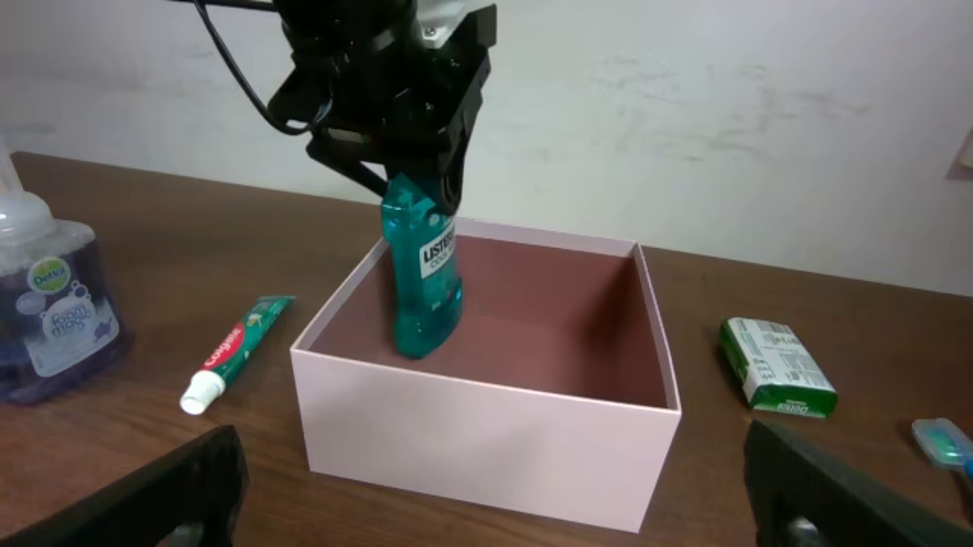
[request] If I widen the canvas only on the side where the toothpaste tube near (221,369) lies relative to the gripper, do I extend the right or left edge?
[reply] left
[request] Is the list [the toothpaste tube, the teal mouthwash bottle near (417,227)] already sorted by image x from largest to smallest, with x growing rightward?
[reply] no
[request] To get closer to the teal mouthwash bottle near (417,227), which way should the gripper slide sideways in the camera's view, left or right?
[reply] left
